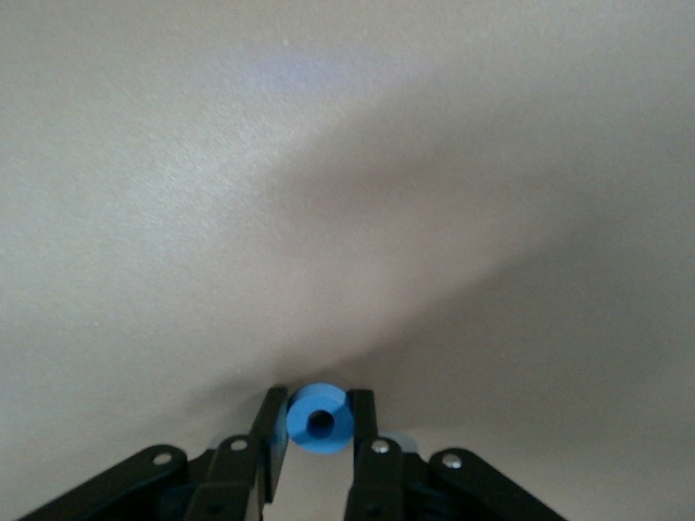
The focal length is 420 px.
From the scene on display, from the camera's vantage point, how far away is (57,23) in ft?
0.441

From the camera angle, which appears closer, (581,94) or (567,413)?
(581,94)

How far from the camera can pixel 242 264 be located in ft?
0.488

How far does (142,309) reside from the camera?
0.502ft

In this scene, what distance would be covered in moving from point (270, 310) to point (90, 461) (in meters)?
0.099

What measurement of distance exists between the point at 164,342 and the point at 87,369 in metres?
0.033

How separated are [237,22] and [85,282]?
10.5 cm

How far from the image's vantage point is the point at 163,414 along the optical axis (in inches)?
6.35

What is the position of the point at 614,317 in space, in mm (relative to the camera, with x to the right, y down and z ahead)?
(94, 20, 149)

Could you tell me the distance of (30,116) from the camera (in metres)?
0.140

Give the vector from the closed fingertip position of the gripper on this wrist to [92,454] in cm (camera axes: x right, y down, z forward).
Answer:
(-9.2, 1.7, 0.2)

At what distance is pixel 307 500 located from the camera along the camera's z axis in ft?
0.548

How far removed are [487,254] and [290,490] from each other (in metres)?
0.119

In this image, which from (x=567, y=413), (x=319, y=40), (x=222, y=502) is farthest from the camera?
(x=567, y=413)

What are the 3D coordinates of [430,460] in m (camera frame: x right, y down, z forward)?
(0.021, 0.052, 0.110)

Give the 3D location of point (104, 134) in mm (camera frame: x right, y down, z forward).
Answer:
(-83, -43, 141)

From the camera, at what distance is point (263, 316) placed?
152 mm

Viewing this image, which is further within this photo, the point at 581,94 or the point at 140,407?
the point at 140,407

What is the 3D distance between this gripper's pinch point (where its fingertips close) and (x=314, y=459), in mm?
18

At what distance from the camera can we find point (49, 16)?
0.134 m

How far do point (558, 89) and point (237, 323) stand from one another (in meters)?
0.135

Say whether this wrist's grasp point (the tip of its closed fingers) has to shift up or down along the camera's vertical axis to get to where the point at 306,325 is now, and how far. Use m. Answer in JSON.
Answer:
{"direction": "up", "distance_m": 0.037}

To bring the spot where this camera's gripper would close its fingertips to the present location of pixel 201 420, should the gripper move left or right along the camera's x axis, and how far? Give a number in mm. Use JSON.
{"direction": "left", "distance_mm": 47}

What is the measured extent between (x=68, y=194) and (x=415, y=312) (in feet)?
0.421

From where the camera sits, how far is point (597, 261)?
145 mm

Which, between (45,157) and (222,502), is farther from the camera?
(45,157)

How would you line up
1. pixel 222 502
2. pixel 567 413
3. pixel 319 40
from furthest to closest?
pixel 567 413 → pixel 319 40 → pixel 222 502
